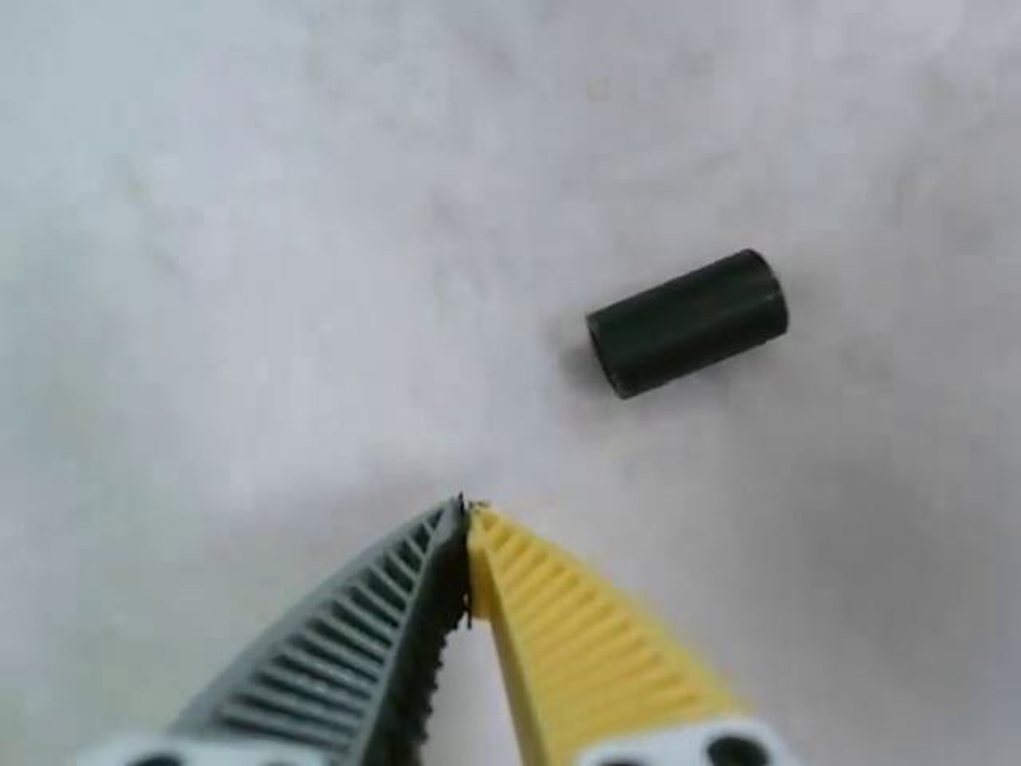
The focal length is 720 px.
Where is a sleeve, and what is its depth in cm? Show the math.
Position in the image: (686, 319)
Edge pixels: (598, 360), (781, 285)
Apparent span = sqrt((781 - 598)^2 + (360 - 285)^2) = 198 px
True span: about 3.6 cm
Depth = focal length * true span / apparent span = 720 * 3.6 / 198 = 13.1 cm
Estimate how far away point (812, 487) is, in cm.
13.8
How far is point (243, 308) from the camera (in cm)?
15.7
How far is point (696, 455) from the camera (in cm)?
14.2
